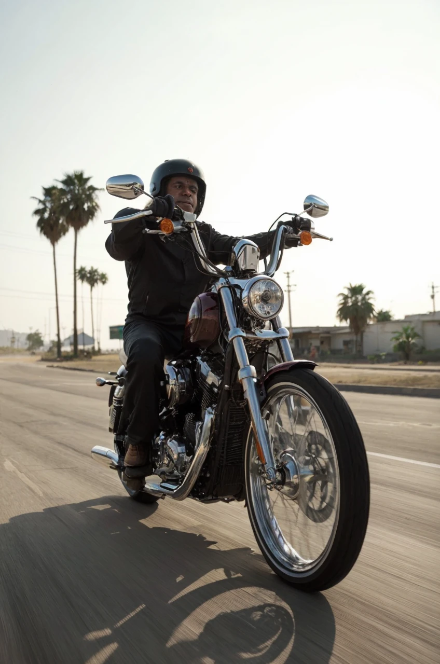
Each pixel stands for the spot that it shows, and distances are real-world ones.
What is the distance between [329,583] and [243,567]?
56 centimetres

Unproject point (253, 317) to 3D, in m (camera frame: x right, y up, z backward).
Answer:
(0.16, 0.07, -2.67)

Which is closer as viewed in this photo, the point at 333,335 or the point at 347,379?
the point at 347,379

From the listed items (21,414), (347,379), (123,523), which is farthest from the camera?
(347,379)

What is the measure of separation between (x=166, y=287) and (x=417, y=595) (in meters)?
2.19

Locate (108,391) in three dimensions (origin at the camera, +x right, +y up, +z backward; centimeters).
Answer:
(-291, -155, -1475)

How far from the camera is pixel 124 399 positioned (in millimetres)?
3283

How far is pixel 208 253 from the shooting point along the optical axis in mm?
3205

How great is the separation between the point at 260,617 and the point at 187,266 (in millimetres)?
2158

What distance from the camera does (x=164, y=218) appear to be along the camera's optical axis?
2744 mm

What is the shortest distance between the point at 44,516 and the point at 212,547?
1.29m

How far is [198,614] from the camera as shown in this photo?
7.14ft

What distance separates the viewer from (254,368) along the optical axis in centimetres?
256

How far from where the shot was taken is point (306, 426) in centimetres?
245

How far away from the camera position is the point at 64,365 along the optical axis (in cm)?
3766

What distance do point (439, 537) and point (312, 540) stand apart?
100 centimetres

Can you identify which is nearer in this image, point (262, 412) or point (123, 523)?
point (262, 412)

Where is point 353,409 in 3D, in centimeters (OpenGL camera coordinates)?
(217, -126, -926)

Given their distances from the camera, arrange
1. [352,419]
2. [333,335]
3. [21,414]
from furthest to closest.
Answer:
[333,335] → [21,414] → [352,419]

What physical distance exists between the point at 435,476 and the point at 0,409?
8.34 meters

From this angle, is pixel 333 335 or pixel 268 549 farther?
pixel 333 335

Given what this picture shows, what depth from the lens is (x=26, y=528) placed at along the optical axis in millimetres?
3408

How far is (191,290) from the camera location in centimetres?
367
